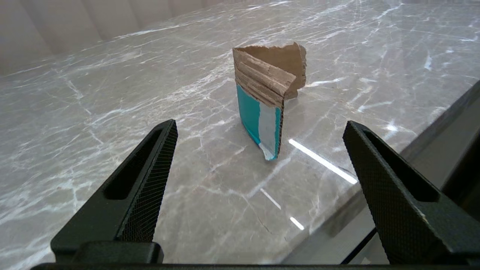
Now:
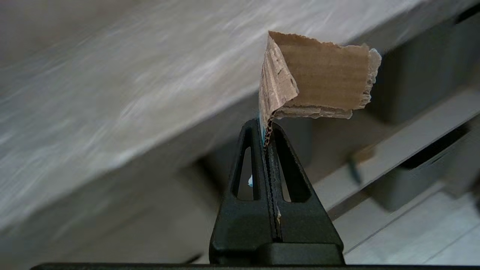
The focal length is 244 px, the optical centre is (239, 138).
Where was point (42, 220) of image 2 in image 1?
out of view
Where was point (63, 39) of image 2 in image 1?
out of view
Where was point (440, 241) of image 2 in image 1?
out of view
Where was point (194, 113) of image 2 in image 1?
out of view
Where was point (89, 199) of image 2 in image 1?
out of view
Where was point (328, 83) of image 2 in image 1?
moved
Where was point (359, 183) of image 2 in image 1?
out of view
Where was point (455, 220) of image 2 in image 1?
out of view
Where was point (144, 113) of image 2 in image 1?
out of view
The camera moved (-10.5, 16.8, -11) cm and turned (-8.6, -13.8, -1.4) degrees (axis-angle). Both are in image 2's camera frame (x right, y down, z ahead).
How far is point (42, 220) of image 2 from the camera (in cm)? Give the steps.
In image 1: out of view, so can't triangulate
Estimated depth ≈ 19.0 cm
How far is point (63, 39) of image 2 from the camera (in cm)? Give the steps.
In image 1: out of view, so can't triangulate
Estimated depth ≈ 49.7 cm
